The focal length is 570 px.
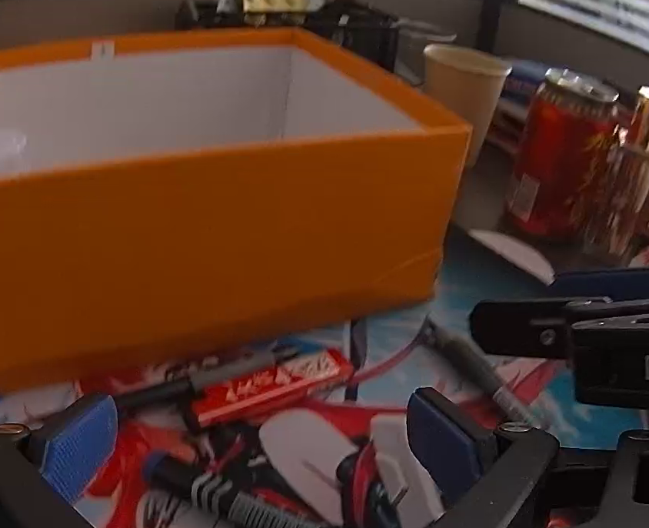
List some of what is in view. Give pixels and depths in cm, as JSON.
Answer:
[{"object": "black pen", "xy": [262, 513], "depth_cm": 18.9}, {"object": "red packet", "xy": [270, 386], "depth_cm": 24.1}, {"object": "orange box", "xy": [139, 221], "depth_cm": 20.4}]

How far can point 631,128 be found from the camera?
35.5 centimetres

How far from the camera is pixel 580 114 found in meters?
0.346

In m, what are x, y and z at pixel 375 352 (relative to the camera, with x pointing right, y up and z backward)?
(0.026, -0.044, -0.283)

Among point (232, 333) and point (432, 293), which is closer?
point (232, 333)

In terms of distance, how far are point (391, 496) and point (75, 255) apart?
0.504ft

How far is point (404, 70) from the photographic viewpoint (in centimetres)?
58.1

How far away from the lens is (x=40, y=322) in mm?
207

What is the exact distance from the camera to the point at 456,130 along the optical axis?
259mm

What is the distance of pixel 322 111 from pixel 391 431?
9.24 inches

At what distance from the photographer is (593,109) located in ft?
1.130

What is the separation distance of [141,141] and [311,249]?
0.202 m

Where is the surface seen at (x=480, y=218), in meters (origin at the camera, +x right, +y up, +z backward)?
(0.117, 0.033, -0.417)

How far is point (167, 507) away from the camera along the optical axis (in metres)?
0.195

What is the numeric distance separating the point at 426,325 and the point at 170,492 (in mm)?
163

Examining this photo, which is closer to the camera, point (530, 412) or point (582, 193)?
point (530, 412)

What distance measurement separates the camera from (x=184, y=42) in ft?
1.193

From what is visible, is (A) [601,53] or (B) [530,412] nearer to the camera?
(B) [530,412]
